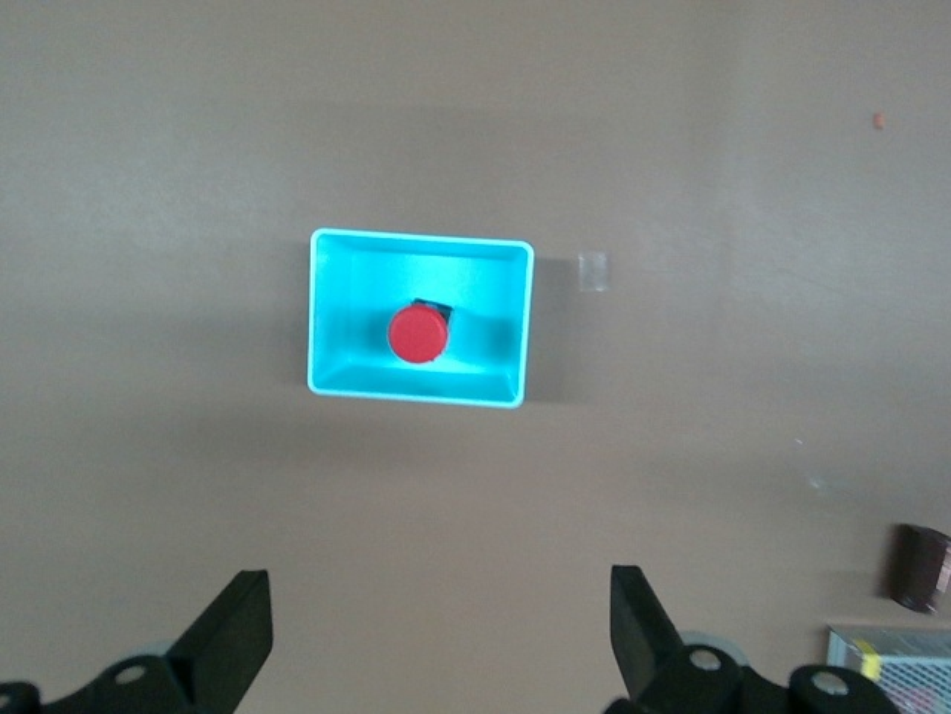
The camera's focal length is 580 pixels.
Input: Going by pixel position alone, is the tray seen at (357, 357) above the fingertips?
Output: yes
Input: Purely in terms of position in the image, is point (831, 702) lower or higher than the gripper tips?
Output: lower
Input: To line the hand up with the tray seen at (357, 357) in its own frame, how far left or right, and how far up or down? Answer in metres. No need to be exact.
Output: left 0.09, then up 0.04
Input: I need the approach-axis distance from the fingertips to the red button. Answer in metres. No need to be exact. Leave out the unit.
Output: 0.21
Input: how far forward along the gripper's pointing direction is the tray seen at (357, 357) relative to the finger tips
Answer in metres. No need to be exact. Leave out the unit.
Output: 0.29
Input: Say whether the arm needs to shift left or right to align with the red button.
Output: left
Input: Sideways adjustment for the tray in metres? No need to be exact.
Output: left 0.09
